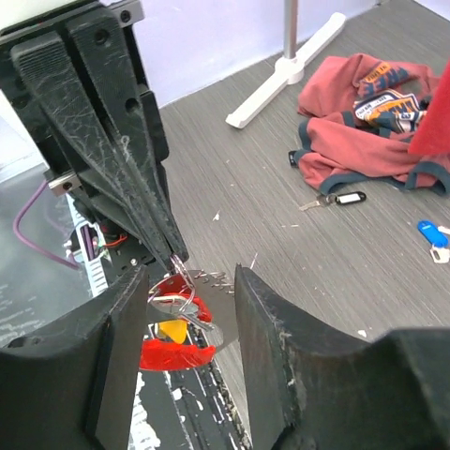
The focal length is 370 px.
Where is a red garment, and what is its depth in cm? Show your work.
Pixel: (364, 100)
Edges: (374, 58), (374, 178)
Apparent size = 178 - 58 = 120 px
True size ≈ 19.1 cm
Distance from the camera = focal length · true size / apparent size = 370 · 19.1 / 120 = 58.9 cm
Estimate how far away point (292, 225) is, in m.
0.578
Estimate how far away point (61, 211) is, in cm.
70.4
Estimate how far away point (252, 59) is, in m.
0.819
